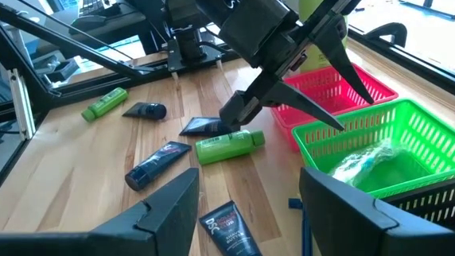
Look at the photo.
Does dragging the green basket at (441, 158) rightward take it away from the middle of the image? Answer: yes
Which image half, right or left, should the arm drop a lid in so it shares a side with the part of the green basket at (441, 158)? Answer: right
